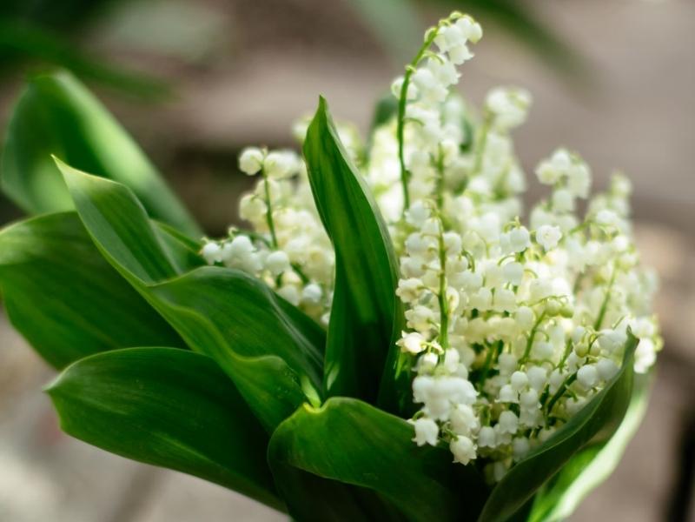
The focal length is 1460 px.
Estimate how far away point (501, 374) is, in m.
0.40
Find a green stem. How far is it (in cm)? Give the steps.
Location: (403, 112)
Opposite edges: (403, 211), (434, 27)
Size in pixels = √((434 - 403)² + (211 - 27)²) = 187 px
True size ≈ 5.1 cm
Depth = focal length · true size / size in pixels = 1460 · 5.1 / 187 = 39.8 cm
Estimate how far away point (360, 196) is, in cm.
38.7
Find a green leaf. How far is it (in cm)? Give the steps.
Location: (354, 264)
Opposite edges: (322, 100), (372, 400)
Size in pixels = √((372 - 322)² + (400 - 100)²) = 304 px
True size ≈ 8.3 cm
Depth = focal length · true size / size in pixels = 1460 · 8.3 / 304 = 39.9 cm
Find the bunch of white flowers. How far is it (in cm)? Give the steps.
Location: (470, 260)
Opposite edges: (300, 124), (599, 389)
Size in pixels = √((599 - 300)² + (389 - 124)²) = 400 px
True size ≈ 11.4 cm
Depth = focal length · true size / size in pixels = 1460 · 11.4 / 400 = 41.6 cm
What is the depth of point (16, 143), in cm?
48.0
